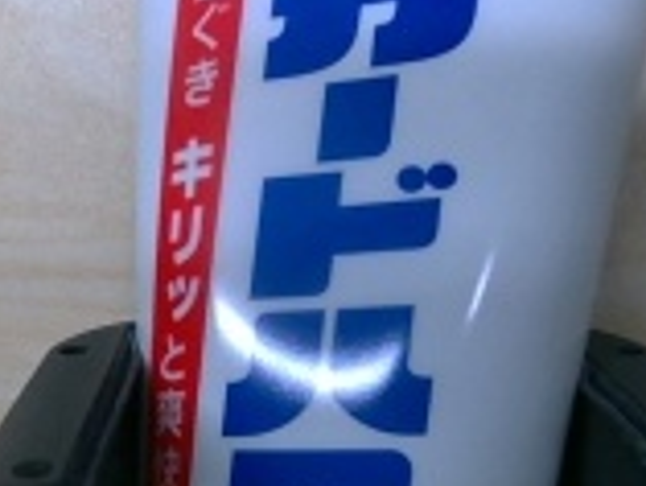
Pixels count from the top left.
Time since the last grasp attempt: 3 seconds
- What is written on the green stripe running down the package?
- The stripe is red rather than green, and it has white Japanese writing on it, including the word キリッ.
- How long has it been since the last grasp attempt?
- It has been 3 seconds since the last grasp attempt.
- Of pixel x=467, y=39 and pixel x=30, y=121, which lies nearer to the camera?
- Pixel x=467, y=39
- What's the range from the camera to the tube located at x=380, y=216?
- Approximately 2.8 inches
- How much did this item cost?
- The photo doesn't show what it cost, so I can't tell.
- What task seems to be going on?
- Gripping or picking up a package
